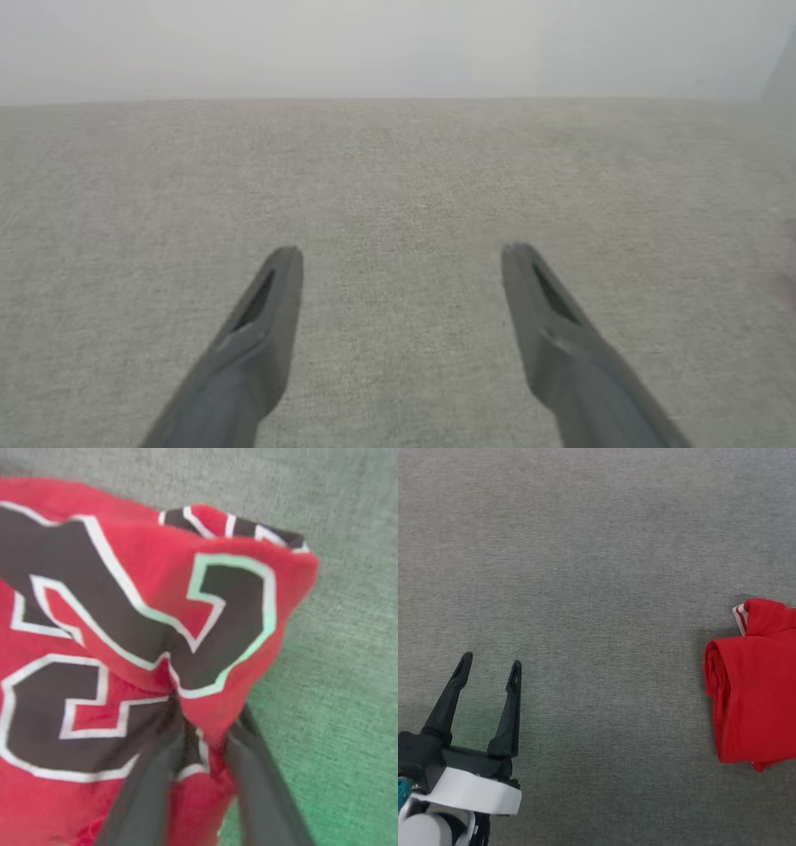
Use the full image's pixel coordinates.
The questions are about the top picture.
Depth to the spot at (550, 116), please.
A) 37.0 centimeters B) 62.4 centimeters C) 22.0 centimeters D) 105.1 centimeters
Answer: A) 37.0 centimeters
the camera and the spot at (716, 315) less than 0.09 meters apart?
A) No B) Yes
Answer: A) No
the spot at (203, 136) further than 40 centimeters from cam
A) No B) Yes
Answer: A) No
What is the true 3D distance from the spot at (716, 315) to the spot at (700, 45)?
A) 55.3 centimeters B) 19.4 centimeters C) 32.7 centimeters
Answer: A) 55.3 centimeters
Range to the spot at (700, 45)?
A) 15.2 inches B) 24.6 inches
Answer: B) 24.6 inches
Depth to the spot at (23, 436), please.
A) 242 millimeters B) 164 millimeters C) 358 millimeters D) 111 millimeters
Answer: B) 164 millimeters
